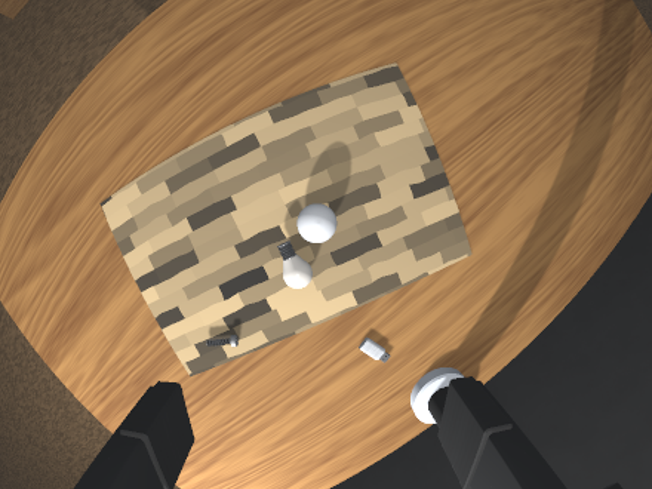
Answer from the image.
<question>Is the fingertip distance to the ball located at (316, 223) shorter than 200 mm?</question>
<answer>no</answer>
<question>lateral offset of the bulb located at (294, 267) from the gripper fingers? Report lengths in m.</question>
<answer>left 0.021 m</answer>
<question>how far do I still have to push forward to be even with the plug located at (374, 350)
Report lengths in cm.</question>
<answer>28.0 cm</answer>
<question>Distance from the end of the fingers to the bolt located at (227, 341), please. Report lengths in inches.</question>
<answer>12.1 in</answer>
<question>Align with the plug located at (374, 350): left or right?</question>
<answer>right</answer>
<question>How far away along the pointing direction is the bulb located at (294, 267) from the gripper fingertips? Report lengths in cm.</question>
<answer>25.4 cm</answer>
